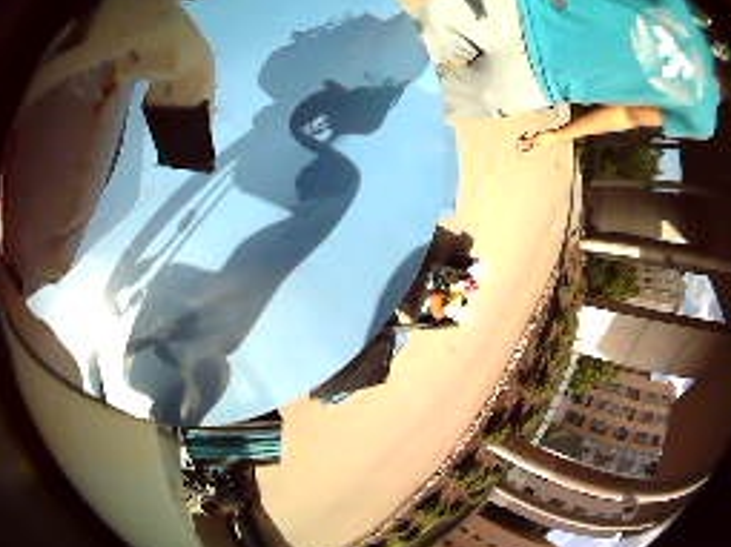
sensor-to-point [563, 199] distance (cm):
375
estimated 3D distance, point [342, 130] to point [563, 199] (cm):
612
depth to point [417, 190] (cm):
42
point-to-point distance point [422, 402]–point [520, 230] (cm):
246
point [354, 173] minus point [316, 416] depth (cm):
-97
